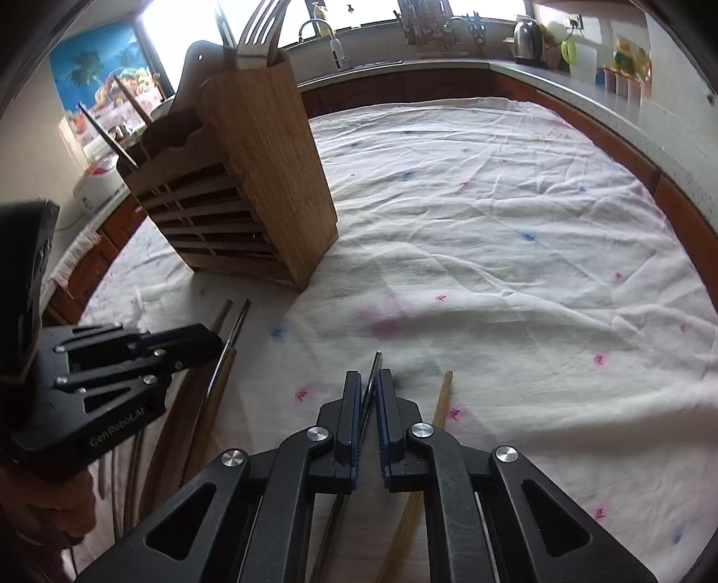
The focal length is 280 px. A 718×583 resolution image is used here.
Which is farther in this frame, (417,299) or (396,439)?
(417,299)

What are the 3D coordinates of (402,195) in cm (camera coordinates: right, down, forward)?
(3.0, -8.9, 20.7)

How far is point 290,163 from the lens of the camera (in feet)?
0.44

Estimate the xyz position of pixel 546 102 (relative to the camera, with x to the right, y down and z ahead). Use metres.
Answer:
(0.406, -0.457, 0.384)

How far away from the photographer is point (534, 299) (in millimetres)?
126

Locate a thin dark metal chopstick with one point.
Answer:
[371,381]

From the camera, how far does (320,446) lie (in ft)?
0.22

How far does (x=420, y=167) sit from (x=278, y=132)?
0.498ft

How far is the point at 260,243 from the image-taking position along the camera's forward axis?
146mm

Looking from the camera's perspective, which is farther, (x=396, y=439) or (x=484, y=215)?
(x=484, y=215)

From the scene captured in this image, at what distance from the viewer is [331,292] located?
0.534 feet

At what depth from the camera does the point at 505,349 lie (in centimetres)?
11.6

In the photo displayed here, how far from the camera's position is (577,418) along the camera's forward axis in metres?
0.09

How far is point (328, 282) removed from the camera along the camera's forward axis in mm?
168

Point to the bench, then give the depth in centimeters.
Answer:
[493, 224], 16.5 centimeters

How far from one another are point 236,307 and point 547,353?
188mm

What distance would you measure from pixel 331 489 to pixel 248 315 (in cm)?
13.5

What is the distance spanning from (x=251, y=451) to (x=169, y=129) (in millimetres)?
185
